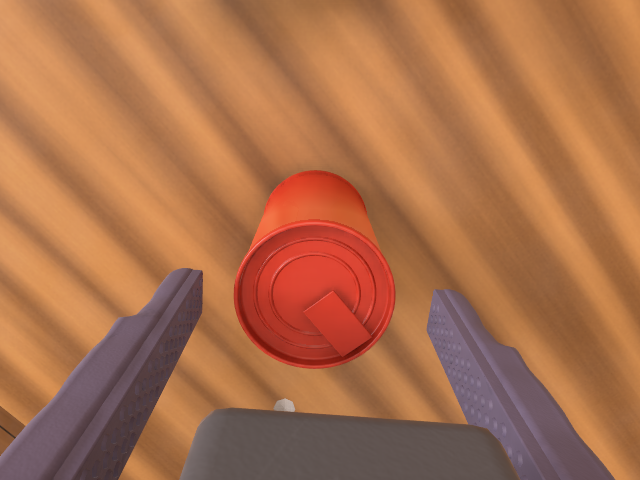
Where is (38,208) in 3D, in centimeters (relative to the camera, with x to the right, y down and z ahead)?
(-15.5, -1.7, 25.7)

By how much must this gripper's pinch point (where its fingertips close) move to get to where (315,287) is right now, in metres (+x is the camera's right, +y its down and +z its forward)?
(-0.001, -0.005, 0.001)

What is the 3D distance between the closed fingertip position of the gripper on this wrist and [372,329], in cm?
2.5

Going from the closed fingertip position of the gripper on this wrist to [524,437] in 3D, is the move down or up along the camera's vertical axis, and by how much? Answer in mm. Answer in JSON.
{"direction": "down", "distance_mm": 19}

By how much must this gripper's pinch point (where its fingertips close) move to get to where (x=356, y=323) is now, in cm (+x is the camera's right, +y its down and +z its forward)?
(1.4, 0.9, 0.4)

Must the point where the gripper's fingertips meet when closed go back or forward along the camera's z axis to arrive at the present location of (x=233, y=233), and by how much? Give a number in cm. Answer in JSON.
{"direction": "forward", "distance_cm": 9.5}

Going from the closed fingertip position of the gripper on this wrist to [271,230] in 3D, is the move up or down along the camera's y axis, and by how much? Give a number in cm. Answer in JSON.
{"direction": "up", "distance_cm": 2.5}

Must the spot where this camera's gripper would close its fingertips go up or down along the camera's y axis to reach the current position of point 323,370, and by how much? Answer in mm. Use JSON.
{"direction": "down", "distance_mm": 60}

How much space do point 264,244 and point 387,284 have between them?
0.046 m

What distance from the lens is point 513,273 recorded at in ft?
0.890

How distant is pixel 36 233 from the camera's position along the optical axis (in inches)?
10.30

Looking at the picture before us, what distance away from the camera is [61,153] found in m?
0.248

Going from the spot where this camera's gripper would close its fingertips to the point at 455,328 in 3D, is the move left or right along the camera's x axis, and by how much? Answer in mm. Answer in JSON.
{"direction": "right", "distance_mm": 41}

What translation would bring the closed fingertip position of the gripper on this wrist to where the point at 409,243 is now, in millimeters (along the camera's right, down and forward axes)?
(52, -20, 98)

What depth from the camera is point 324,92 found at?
23.9 centimetres

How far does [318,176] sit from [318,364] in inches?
3.98

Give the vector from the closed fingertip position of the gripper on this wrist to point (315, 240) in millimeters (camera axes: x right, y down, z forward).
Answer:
(-1, -22, -5)

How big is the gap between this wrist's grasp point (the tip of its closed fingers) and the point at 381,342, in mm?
130

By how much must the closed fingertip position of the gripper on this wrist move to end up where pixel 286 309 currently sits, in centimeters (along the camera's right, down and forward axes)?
(-1.1, 0.4, 0.4)

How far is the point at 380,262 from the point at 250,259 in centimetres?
4.6
